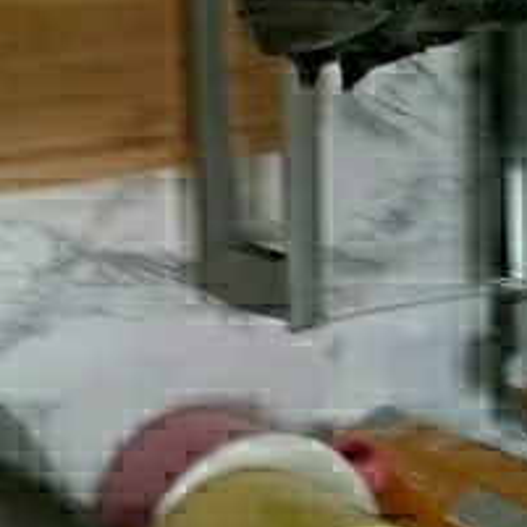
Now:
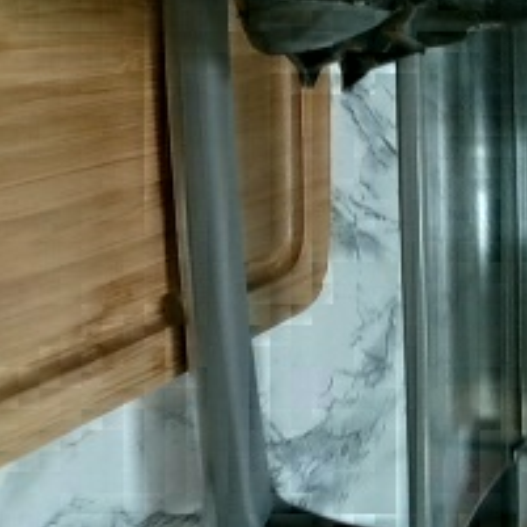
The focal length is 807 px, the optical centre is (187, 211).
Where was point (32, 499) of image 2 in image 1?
[110, 226]
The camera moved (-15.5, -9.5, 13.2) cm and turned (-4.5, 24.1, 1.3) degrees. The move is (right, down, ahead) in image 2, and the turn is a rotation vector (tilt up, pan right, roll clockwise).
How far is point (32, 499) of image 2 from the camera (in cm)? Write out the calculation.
In image 1: (110, 226)
Lens distortion: small
With the camera's turn undone = (110, 226) rotated by (4.5, -24.1, -1.3) degrees = (-271, 165)
Shift in y = 165 - 499 = -334 px
Pixels from centre = 165 - 211 = -46 px
Depth = (focal length · move down - pixels from centre · move ahead) / shift = (807 · (-9.5) - (-46) · 13.2) / (-334) = (-7666.5 - (-607.2)) / (-334) = -7059.3 / (-334) = 21.1 cm
